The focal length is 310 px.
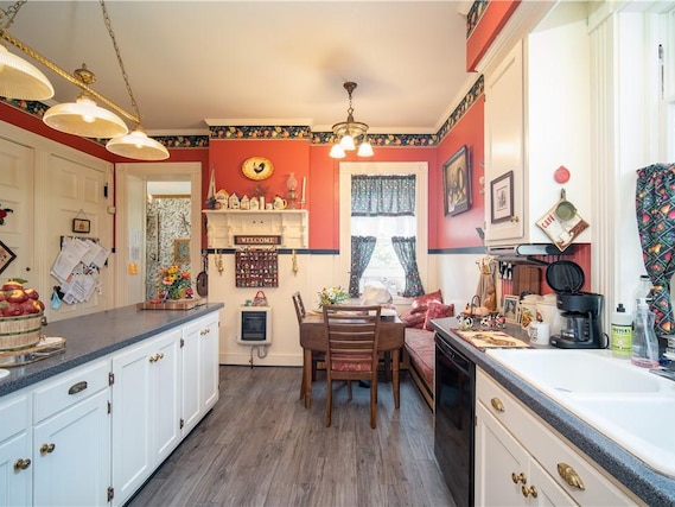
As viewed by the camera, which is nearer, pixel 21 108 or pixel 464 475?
pixel 464 475

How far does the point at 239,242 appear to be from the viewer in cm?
391

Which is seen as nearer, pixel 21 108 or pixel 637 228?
pixel 637 228

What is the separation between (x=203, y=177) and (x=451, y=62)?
10.5ft

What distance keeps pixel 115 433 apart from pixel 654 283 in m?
2.45

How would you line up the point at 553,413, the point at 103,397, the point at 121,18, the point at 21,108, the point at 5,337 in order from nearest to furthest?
the point at 553,413, the point at 5,337, the point at 103,397, the point at 121,18, the point at 21,108

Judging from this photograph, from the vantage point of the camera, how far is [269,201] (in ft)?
12.7

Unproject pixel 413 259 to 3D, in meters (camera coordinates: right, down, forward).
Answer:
(0.99, 0.08, 4.14)

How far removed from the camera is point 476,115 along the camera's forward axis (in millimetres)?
2920

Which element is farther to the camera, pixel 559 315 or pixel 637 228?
pixel 559 315

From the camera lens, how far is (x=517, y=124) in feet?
5.14

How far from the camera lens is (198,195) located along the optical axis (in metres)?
4.14

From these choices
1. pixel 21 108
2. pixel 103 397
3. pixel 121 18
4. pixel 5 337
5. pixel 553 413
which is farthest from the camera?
pixel 21 108

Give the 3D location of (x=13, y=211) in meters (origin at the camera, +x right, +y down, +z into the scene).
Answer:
(-3.10, -0.40, 2.95)

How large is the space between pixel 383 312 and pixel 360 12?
2312 mm

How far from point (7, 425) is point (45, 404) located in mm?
130

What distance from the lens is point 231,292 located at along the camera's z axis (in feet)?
12.8

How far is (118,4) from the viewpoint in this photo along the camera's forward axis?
206cm

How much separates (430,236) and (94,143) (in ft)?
14.5

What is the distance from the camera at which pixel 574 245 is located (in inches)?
62.0

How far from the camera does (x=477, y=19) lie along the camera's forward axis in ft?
6.37

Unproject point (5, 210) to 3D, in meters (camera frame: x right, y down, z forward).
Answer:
(-3.07, -0.39, 2.85)

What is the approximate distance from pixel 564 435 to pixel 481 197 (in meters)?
2.32
